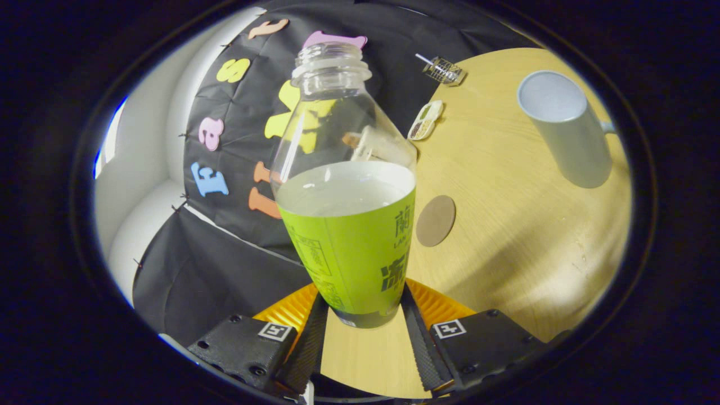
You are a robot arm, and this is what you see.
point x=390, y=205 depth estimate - 6.3 cm
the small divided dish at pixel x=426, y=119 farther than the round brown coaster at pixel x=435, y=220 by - 21.7 cm
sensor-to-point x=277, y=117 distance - 67.8 cm
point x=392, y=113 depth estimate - 63.2 cm
